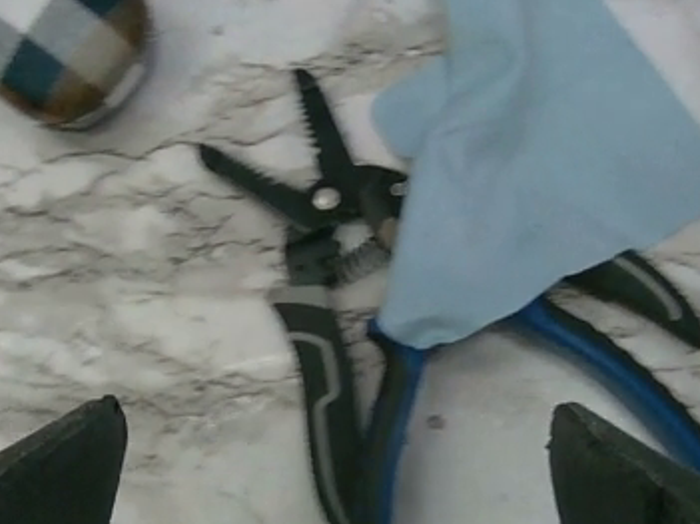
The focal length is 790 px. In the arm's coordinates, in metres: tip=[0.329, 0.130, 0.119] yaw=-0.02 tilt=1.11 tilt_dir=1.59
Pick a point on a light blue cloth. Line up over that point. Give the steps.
Light blue cloth: at (555, 154)
Spot straight below the gripper: (370, 451)
Offset right in the image ≈ 0.062 m
Offset up in the image ≈ 0.097 m
Image right, in the arm's axes = (cos(yaw), sin(yaw)) = (cos(-0.02), sin(-0.02)) = (1.000, -0.020)
Image up, in the arm's axes = (-sin(yaw), cos(yaw)) = (0.020, 1.000)
Move = offset right × image right + offset up × image up = 0.062 × (1.000, -0.020) + 0.097 × (0.020, 1.000) = (0.064, 0.096) m
New position = tip + move = (0.329, 0.130) + (0.064, 0.096) = (0.393, 0.226) m
Length of the move = √(0.064² + 0.096²) = 0.115 m
Lined up before the move (within 0.02 m)? 0.115 ≥ 0.02, so no
